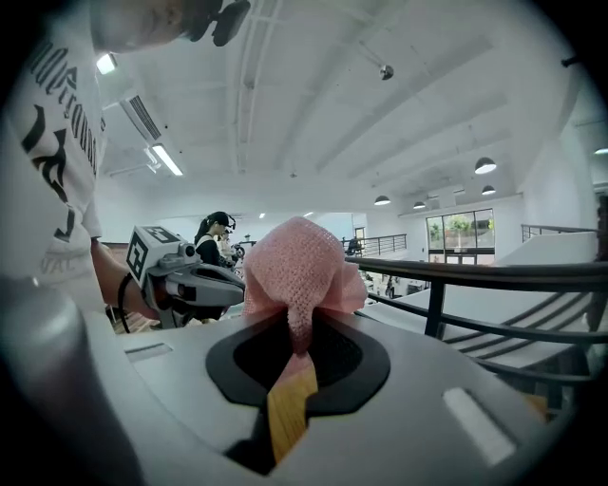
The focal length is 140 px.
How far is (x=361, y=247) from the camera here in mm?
5888

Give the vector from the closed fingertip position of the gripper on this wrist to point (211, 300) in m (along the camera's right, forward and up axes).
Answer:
(-0.106, 0.041, -0.024)

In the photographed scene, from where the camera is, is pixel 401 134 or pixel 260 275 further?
pixel 401 134

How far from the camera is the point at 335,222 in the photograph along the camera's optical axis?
19.699 ft

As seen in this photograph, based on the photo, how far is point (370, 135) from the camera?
9.658 feet

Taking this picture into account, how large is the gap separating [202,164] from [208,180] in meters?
0.62

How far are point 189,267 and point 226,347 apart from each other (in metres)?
0.20

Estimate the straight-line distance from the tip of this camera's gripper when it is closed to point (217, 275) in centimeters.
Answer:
16.0

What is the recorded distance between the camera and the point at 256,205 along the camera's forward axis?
4.29m

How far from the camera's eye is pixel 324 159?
4.12 metres

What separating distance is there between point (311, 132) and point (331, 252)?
12.115ft

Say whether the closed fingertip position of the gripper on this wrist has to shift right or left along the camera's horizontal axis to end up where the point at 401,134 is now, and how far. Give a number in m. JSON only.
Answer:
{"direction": "right", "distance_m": 2.466}

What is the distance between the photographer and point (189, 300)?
0.449ft

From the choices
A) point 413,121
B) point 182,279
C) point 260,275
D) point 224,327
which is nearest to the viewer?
point 224,327

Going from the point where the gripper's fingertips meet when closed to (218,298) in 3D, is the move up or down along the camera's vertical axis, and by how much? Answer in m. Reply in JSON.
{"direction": "down", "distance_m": 0.022}

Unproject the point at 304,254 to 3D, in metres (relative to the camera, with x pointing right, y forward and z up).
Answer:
(0.000, 0.096, -0.012)

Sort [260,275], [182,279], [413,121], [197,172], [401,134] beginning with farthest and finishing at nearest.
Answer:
[197,172] → [401,134] → [413,121] → [182,279] → [260,275]

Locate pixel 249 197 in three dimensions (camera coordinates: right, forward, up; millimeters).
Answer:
(-1716, 4171, 1198)

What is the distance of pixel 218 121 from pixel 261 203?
259.8 centimetres

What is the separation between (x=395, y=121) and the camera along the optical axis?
2378 mm

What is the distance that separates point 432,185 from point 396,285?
4.71 meters

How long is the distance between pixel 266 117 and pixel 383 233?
6.05m

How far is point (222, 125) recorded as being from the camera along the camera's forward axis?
212.2 centimetres

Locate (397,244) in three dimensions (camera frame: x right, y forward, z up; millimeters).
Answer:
(4337, 6049, -363)

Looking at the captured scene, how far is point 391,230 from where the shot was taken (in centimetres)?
603.9

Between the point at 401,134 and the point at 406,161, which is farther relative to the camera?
the point at 406,161

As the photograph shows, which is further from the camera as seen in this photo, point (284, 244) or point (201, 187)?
point (201, 187)
